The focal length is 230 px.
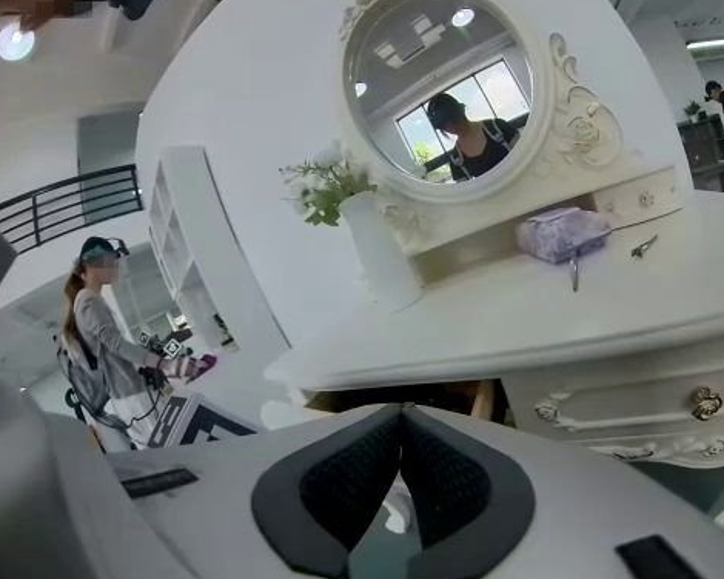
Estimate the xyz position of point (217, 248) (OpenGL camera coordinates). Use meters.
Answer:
(-0.755, 0.207, -1.139)

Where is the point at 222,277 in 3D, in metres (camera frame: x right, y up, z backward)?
(-0.715, 0.057, -1.132)

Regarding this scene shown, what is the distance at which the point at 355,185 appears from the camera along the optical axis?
0.444 m

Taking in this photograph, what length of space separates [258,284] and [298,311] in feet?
1.087

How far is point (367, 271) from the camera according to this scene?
46.7 centimetres

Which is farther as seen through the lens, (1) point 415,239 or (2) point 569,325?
(1) point 415,239

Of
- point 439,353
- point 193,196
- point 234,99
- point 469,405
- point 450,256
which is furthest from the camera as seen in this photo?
point 193,196

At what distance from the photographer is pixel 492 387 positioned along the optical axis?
0.761 feet

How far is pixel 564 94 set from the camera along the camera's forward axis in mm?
270

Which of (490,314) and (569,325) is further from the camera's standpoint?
(490,314)

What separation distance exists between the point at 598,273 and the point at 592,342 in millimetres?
133

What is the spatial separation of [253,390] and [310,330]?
441 millimetres

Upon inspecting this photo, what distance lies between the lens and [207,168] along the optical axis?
3.759 feet

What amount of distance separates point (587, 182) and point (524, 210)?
18.3 cm

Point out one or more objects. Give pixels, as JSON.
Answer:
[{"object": "person", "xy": [97, 333]}]

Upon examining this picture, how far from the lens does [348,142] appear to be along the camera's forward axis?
59.7 centimetres

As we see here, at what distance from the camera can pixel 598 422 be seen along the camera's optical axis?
0.472 ft

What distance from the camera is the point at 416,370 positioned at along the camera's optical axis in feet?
0.790
